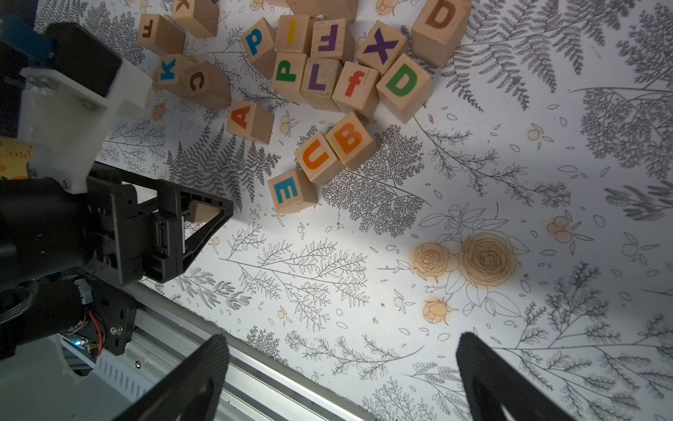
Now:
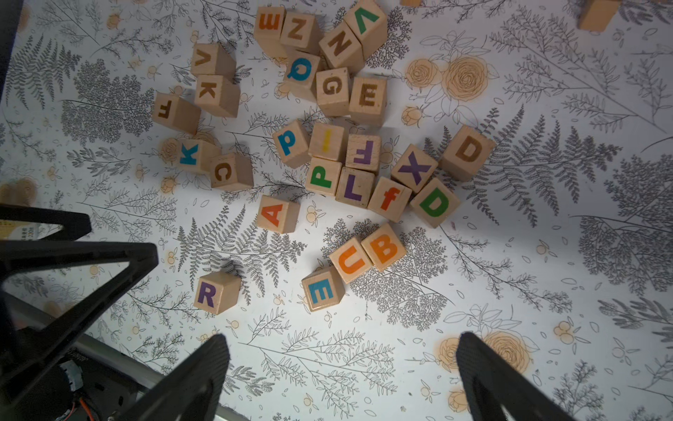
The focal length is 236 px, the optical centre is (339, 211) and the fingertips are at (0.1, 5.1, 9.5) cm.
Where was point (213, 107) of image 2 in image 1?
[190, 21]
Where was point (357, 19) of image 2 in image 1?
out of view
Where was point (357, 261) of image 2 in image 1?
[320, 155]
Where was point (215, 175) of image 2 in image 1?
[190, 86]
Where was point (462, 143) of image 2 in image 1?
[433, 8]
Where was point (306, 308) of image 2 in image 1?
[279, 220]
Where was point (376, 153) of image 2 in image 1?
[341, 38]
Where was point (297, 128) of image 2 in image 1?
[264, 25]
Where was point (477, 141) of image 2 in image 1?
[450, 3]
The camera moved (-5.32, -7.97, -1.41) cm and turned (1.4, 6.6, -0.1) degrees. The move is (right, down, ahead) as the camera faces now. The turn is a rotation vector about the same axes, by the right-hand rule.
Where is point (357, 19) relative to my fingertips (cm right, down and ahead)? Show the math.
Same point in image 1: out of view, so can't triangulate
Depth by eye ≈ 21.4 cm
Right of the camera ≈ 1.6 cm
Down from the camera ≈ -16.3 cm
From the fingertips = (right, down, depth) - fingertips = (1.6, -16.3, 21.4) - (0.1, 5.1, 9.5) = (1.5, -21.4, 11.9) cm
If I closed now, would that point be between the fingertips? no
